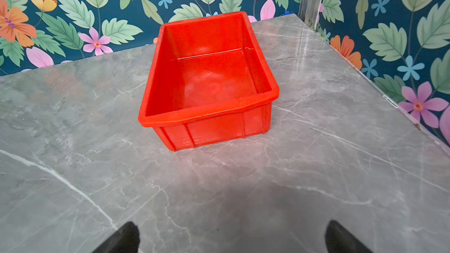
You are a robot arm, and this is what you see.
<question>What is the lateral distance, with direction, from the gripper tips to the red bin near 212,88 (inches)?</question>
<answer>Roughly 0.7 in left.</answer>
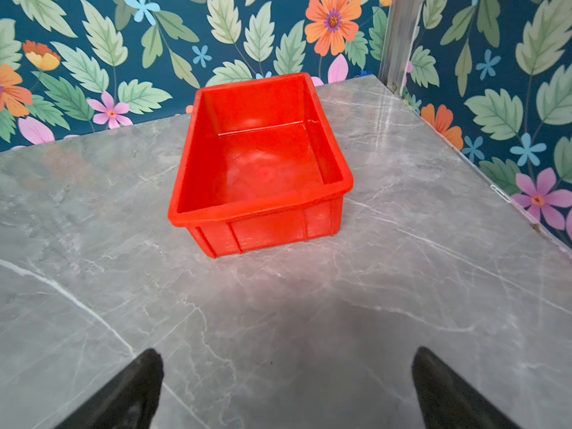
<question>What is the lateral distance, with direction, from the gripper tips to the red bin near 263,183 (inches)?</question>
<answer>Roughly 0.6 in left.</answer>
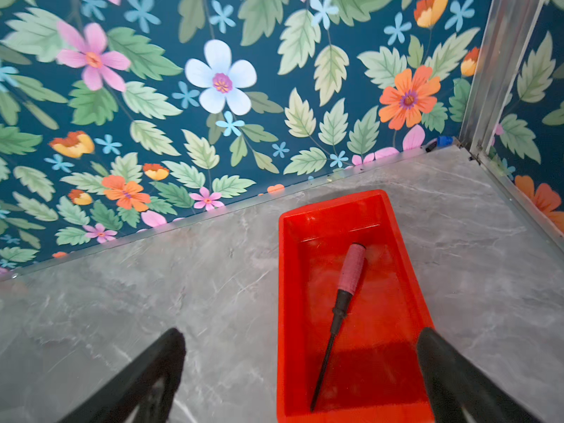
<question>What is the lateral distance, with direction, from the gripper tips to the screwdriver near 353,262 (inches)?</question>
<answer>Roughly 2.8 in right.</answer>
